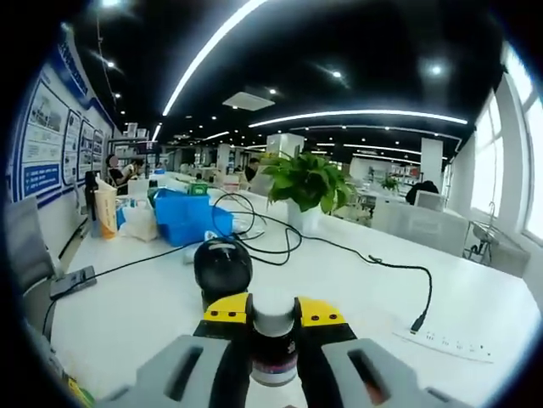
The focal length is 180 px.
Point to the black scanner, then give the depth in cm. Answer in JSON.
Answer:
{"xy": [222, 268], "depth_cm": 22.6}

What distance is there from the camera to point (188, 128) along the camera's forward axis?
205.40 inches

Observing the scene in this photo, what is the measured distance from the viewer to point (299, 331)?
66 millimetres

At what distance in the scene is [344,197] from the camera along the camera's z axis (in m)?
0.614

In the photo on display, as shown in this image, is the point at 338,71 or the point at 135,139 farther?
the point at 135,139

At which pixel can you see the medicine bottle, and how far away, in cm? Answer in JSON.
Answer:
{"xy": [273, 348], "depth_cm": 8.6}

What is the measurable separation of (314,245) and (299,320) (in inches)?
21.24

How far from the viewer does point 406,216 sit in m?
0.802

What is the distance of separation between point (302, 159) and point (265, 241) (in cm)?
31.7

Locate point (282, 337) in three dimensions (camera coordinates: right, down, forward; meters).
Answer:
(0.001, 0.076, 0.087)

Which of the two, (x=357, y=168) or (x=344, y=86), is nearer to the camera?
(x=344, y=86)

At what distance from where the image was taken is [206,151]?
17.800ft

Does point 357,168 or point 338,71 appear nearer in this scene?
point 338,71

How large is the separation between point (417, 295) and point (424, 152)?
5031 mm

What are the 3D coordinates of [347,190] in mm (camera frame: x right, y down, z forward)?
(241, -66, 608)

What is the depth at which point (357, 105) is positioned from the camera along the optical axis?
10.552 ft

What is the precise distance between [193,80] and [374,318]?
4384 millimetres

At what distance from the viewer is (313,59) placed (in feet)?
6.794

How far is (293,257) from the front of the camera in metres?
0.497
